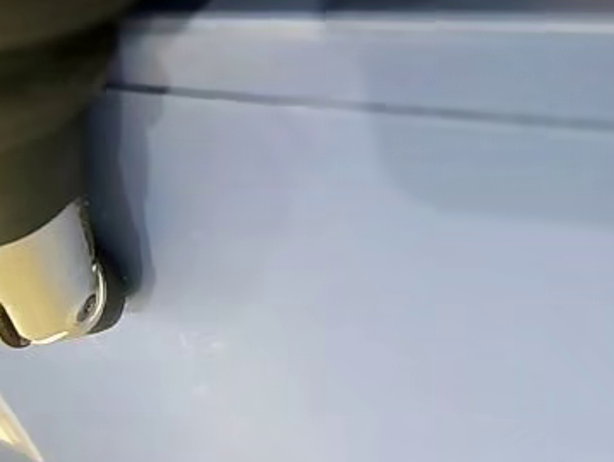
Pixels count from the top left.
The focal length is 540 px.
In terms of distance to the camera, between the point at (479, 267) and the point at (419, 425) the larger belongs to the point at (419, 425).
In terms of distance to the camera, between the point at (167, 6) and the point at (349, 426) the larger belongs to the point at (349, 426).
In terms of distance to the camera, between the point at (355, 409) and the point at (132, 78) the larger belongs to the point at (355, 409).
The point at (349, 426) lies at a distance from the point at (91, 31) of about 10.7 cm.
From the viewpoint of this photo, the point at (91, 31) is 6.4 cm away.
As the crow flies, the point at (419, 425) to the point at (479, 267) is 5.0 cm.
